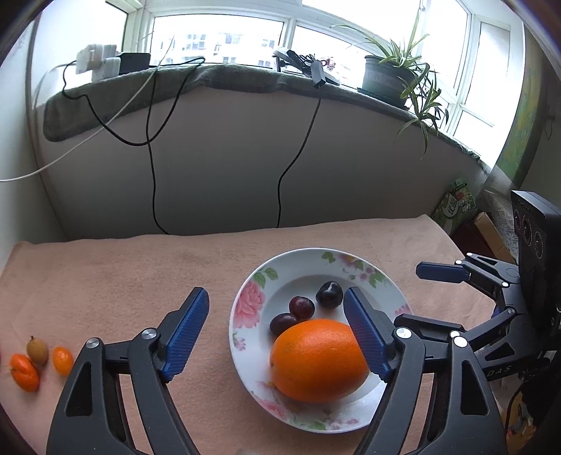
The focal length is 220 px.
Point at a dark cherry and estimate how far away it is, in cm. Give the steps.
Position in the image: (301, 307)
Endpoints: (294, 315), (310, 299)
Apparent size = √((310 − 294)² + (315 − 299)²) = 23 px
Physical size ≈ 2.0 cm
Depth = focal length × physical size / apparent size = 220 × 2.0 / 23 = 19.1 cm
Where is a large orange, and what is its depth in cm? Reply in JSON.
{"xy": [318, 364], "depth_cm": 10.9}
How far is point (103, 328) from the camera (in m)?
0.142
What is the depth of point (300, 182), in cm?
41.6
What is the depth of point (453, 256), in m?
0.316
